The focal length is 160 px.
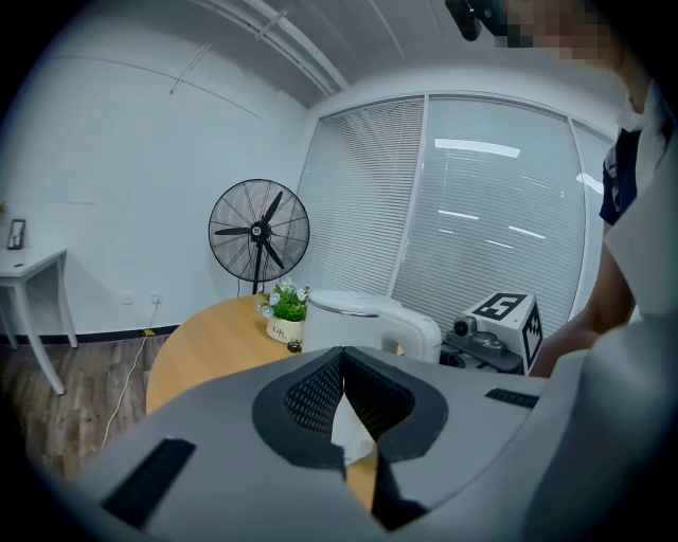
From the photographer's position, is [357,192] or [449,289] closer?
[449,289]

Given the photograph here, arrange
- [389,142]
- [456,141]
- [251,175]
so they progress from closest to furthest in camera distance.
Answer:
1. [456,141]
2. [389,142]
3. [251,175]

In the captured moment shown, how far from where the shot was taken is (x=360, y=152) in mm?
1123

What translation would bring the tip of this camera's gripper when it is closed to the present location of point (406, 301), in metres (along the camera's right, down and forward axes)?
(0.404, 0.144, 0.833)

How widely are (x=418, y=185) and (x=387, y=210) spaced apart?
261 millimetres

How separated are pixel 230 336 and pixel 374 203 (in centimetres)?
110.0

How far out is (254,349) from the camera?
39.7 cm

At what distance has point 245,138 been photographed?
1122mm

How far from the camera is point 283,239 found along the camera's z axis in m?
1.216

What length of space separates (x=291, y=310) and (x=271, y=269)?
896 millimetres

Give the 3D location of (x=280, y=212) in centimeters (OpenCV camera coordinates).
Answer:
(-45.5, -43.8, 114.2)

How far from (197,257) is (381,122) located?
1922 mm

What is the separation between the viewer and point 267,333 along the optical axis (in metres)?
0.489

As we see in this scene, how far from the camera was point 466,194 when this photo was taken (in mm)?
740

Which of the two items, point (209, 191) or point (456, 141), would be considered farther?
point (209, 191)

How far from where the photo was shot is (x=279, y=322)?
0.460m

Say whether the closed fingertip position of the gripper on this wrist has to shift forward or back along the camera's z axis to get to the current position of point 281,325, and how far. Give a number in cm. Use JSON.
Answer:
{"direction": "forward", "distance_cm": 35.1}

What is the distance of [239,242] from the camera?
1.105 meters

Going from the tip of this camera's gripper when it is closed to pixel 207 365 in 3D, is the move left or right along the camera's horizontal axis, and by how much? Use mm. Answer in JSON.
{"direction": "left", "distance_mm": 321}

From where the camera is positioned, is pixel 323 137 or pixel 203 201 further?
pixel 323 137

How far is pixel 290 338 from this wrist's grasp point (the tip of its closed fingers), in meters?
0.423

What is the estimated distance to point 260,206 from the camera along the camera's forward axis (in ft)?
3.536

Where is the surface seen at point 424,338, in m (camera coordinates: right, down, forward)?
(0.075, 0.061, 0.126)

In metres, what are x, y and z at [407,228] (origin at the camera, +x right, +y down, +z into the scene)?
(0.418, -0.257, 0.934)

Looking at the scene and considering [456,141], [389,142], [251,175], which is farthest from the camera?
[251,175]

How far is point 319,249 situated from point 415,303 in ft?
2.788

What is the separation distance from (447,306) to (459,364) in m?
0.858
